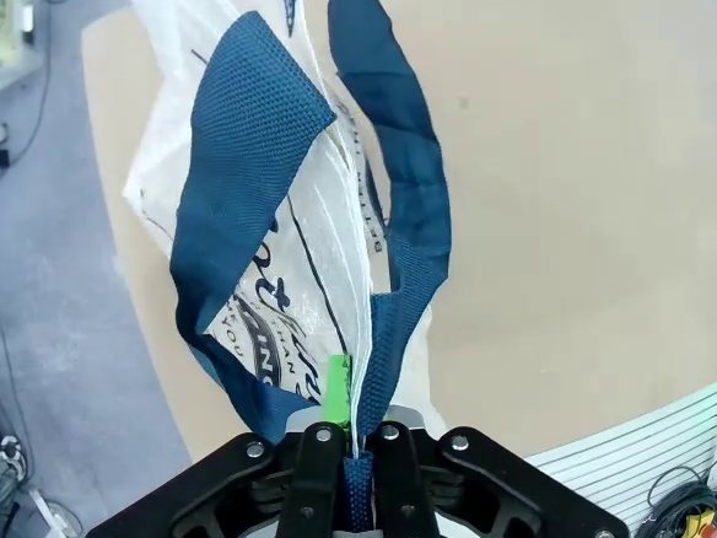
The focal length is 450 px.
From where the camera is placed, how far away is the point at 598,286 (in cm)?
45.5

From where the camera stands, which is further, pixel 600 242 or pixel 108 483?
pixel 108 483

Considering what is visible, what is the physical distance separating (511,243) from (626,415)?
29.4cm

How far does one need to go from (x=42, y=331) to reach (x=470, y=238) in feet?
5.269

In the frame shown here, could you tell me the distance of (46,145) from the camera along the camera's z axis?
48.34 inches

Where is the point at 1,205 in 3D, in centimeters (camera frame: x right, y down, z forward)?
(-131.2, -24.7, 125.9)

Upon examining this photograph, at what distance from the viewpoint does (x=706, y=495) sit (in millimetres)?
641

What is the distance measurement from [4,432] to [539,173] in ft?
7.171

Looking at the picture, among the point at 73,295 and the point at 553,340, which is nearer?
the point at 553,340

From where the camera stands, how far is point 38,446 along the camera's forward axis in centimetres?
145.6

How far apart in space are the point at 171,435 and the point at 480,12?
5.152ft

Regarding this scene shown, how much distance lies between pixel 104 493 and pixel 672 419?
77.88 inches

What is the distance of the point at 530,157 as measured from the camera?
1.401ft

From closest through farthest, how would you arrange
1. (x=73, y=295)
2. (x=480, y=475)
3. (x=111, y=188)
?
(x=480, y=475)
(x=111, y=188)
(x=73, y=295)

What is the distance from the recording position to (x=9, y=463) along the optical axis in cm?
142.0

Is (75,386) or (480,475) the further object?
(75,386)

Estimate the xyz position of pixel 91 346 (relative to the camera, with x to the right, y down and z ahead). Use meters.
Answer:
(-0.949, 0.270, 1.371)

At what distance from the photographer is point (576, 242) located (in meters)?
0.445

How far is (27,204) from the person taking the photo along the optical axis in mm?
1265

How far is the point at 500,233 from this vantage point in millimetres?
437

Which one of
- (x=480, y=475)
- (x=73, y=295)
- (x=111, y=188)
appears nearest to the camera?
(x=480, y=475)

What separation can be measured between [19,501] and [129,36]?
2.264 meters

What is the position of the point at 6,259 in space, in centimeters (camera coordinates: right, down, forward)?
(-131.4, -4.8, 130.1)
